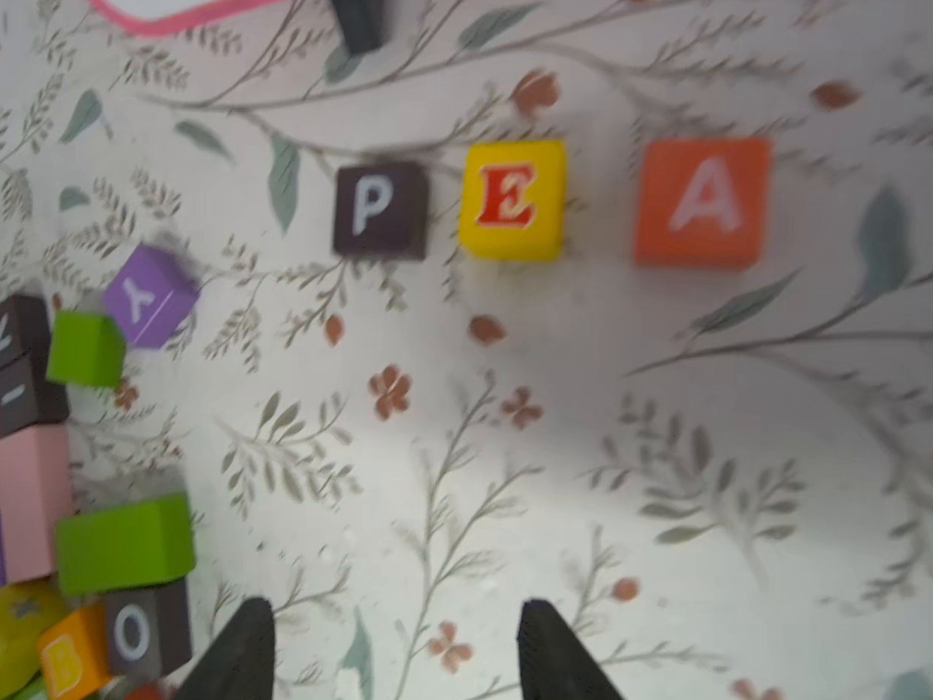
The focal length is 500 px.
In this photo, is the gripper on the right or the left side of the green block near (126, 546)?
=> Right
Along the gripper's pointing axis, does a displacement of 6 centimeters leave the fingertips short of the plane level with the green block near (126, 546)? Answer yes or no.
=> Yes
